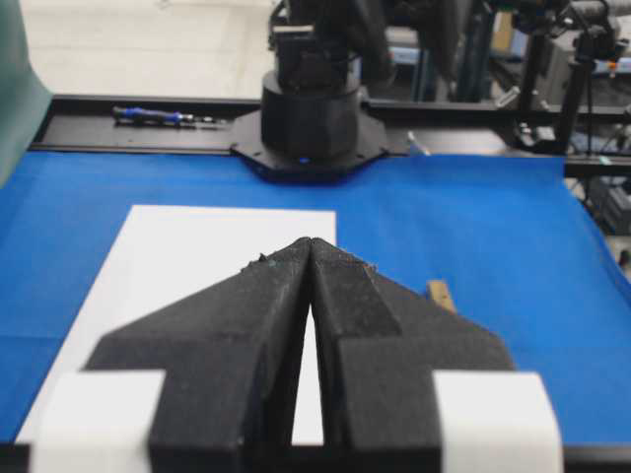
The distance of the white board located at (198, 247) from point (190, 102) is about thirty-seven centimetres.
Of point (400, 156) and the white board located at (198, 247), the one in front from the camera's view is the white board located at (198, 247).
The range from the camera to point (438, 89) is two hundred two centimetres.
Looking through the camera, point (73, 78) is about two hundred eighty-seven centimetres away.
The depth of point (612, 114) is ninety-four centimetres.
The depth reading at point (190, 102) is ninety-three centimetres.
